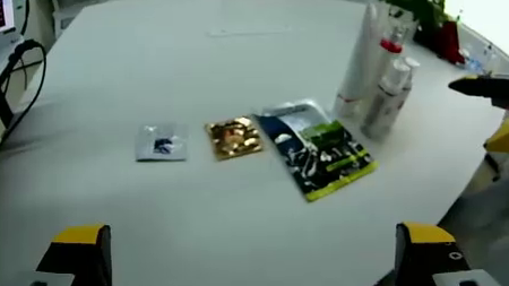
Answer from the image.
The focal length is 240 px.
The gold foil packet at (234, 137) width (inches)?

2.5

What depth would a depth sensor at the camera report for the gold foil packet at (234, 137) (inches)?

12.2

